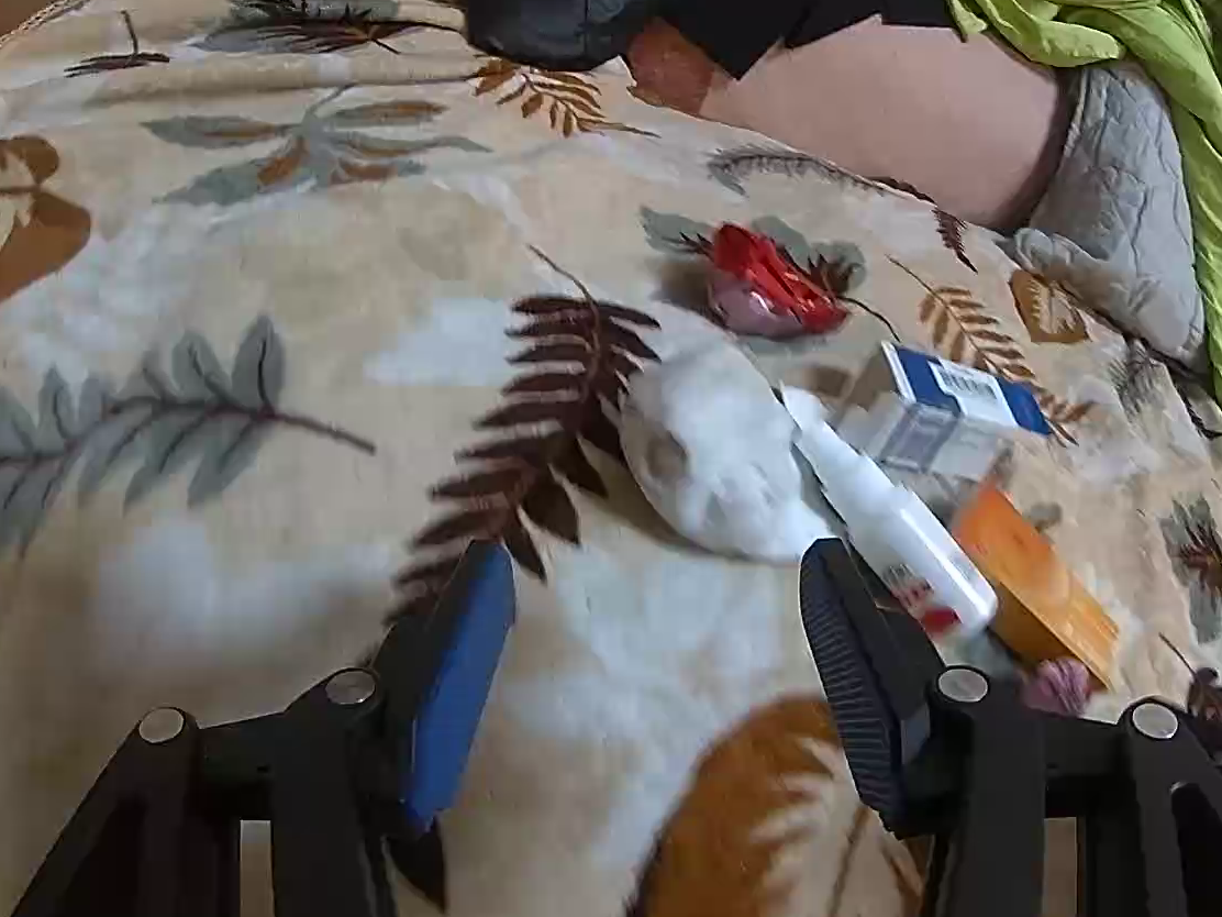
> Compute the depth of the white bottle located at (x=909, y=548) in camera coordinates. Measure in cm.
22.1 cm
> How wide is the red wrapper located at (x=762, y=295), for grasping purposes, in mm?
42 mm
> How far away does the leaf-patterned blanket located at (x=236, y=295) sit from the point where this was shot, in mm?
182 mm
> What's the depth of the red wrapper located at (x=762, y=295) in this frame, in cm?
29.7 cm
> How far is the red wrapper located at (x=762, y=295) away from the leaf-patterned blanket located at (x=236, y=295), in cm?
21.2 cm
